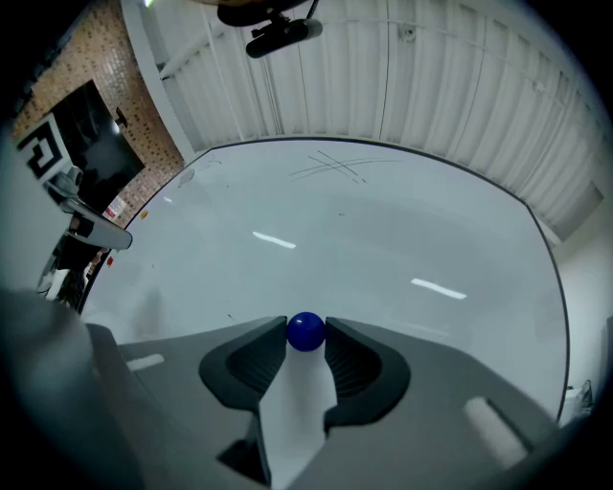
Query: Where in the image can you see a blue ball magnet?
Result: <306, 331>
